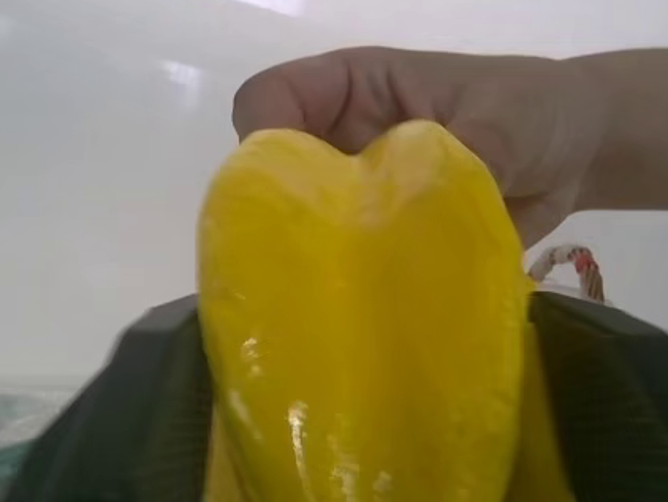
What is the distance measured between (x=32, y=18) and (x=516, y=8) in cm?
42.1

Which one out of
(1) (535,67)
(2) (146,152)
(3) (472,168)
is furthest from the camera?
(2) (146,152)

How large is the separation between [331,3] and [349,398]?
0.520 metres

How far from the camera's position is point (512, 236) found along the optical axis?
9.2 cm

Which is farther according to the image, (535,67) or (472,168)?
(535,67)

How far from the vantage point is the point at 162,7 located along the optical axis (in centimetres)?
50.2

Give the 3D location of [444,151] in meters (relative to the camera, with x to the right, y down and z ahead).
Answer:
(0.018, -0.016, 0.101)

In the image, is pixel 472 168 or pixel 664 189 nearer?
pixel 472 168

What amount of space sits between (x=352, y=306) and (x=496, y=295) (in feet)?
0.062

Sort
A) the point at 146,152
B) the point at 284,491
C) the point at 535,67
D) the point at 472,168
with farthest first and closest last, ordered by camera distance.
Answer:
the point at 146,152, the point at 535,67, the point at 472,168, the point at 284,491

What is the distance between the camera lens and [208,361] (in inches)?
3.18

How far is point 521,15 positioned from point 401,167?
0.556m

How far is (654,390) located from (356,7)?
1.741 ft

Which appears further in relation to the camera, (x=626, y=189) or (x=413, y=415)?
(x=626, y=189)

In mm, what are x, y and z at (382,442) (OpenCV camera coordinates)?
(6, 22, 72)

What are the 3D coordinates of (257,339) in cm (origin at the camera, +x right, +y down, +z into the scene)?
(-0.9, 1.1, 7.7)

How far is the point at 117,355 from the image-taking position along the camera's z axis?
0.248 ft

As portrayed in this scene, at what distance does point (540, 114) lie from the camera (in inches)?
7.79

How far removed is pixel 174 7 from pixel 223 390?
0.494 meters

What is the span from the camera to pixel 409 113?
192mm

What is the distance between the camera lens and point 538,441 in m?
0.083

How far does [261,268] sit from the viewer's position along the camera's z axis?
3.29 inches

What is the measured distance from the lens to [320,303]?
0.082m
